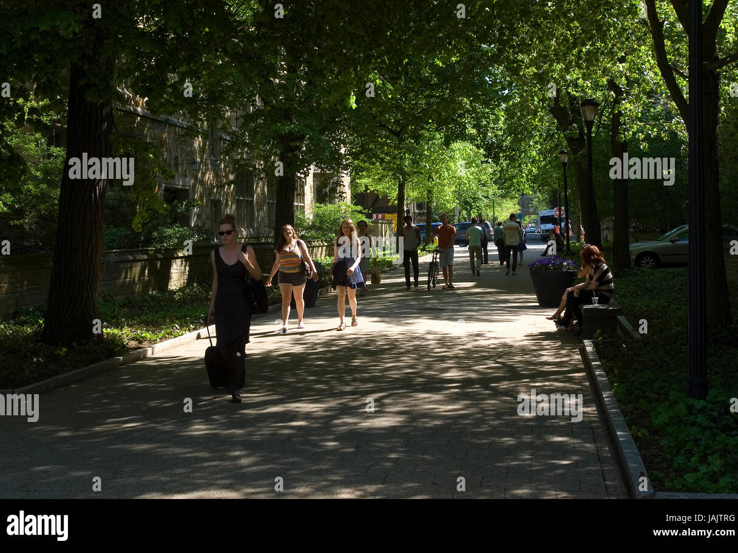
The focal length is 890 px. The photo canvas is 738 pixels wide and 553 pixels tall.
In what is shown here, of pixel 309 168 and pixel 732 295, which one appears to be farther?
pixel 309 168

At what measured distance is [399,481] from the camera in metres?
6.13

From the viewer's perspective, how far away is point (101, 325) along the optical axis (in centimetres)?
1290

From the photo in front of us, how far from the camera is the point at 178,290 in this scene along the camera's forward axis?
859 inches

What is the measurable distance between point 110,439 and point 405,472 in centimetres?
277

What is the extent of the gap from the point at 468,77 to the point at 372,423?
9710 millimetres

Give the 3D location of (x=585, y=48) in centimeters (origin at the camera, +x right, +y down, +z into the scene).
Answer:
(457, -483, 1876)

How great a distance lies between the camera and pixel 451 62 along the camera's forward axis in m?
23.4

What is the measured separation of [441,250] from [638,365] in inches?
570

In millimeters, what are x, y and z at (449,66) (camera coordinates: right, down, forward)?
(2206, -5768, 24355)

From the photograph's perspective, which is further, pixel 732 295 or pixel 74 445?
pixel 732 295

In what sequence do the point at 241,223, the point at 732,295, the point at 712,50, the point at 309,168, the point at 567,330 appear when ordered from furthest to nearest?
the point at 241,223, the point at 309,168, the point at 732,295, the point at 567,330, the point at 712,50

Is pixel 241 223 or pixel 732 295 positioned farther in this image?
pixel 241 223

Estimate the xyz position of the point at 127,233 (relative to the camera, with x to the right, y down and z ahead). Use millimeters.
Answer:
(-5740, -1015, 21090)

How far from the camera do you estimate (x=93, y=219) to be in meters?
12.7

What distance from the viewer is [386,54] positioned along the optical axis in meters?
13.4

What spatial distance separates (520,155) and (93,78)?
81.2 ft

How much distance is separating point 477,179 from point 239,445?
62426mm

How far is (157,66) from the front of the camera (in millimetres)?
11287

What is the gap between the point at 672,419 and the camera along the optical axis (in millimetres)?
7456

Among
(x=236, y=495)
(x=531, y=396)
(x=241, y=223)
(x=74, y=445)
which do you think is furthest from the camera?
(x=241, y=223)

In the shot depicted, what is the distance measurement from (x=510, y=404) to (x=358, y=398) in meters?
1.58

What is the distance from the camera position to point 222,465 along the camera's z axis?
662 centimetres
